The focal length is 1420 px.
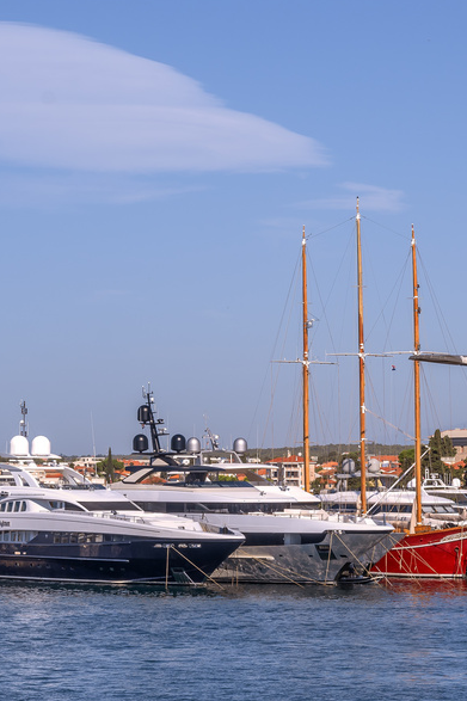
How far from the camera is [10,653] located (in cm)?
6850

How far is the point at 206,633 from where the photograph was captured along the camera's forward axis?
7408 centimetres

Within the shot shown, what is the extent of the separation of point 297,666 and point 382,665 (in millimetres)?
3706

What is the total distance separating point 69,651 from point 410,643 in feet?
54.7

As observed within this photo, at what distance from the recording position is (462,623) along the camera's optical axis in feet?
257

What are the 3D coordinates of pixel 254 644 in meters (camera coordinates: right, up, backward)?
(1.05, -14.40, -69.17)

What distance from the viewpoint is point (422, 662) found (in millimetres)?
62644

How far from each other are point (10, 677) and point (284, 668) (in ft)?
38.7

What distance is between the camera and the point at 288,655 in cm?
6503

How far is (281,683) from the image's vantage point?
56.5 metres

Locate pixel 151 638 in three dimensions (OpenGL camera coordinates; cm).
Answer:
(-422, -1477, -7251)

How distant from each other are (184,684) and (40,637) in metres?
20.1

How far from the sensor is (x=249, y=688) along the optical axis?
55.5 metres

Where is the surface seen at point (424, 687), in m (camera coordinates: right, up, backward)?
(7.51, -13.25, -55.39)

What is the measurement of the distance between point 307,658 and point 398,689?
9540 millimetres

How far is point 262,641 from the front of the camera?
2762 inches

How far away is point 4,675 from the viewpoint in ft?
202
